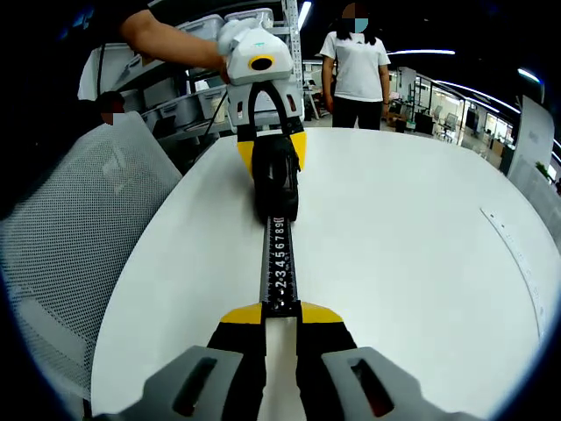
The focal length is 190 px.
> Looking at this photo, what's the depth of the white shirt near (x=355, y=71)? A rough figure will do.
About 34 inches
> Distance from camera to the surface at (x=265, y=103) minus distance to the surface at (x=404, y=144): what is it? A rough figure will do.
About 23 inches
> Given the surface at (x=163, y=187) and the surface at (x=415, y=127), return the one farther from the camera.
The surface at (x=415, y=127)
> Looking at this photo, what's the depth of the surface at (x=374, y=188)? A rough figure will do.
About 10 inches
